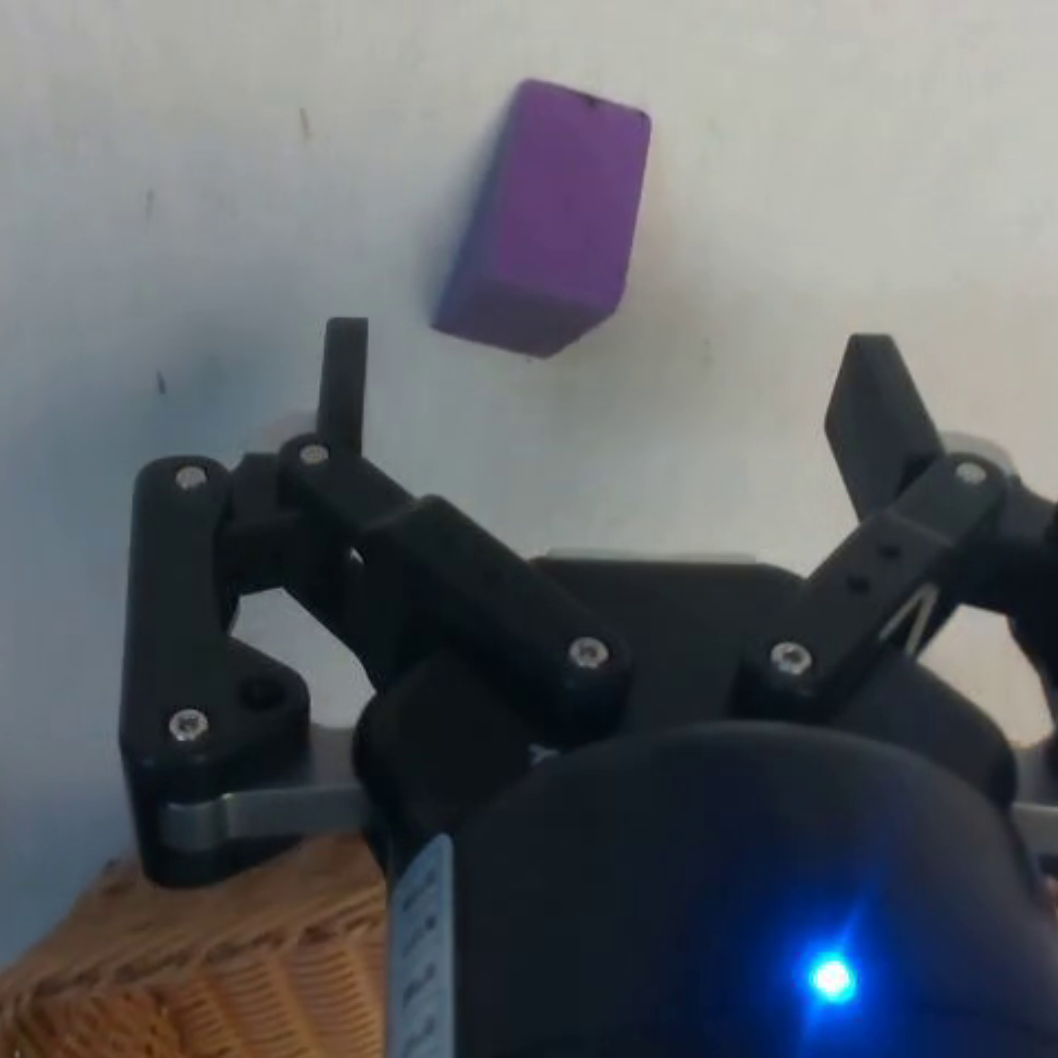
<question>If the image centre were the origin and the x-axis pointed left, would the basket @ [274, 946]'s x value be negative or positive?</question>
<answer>positive</answer>
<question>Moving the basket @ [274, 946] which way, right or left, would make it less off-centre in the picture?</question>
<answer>right</answer>
